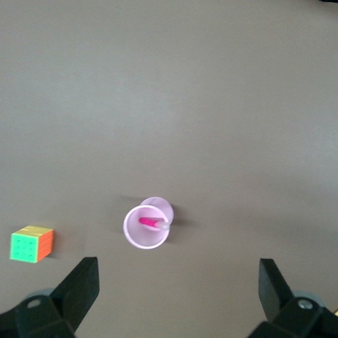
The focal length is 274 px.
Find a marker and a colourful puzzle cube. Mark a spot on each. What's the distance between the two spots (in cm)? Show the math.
Marker: at (152, 223), depth ≈ 60.4 cm
Colourful puzzle cube: at (32, 244), depth ≈ 58.9 cm
Difference across the image ≈ 26.4 cm
Depth difference = 60.4 - 58.9 = 1.5 cm
Total distance = √(difference across the image² + depth difference²) = √(26.4² + 1.5²) = 26.4 cm
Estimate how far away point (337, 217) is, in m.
0.618
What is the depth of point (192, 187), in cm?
62.3
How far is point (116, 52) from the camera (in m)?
0.595
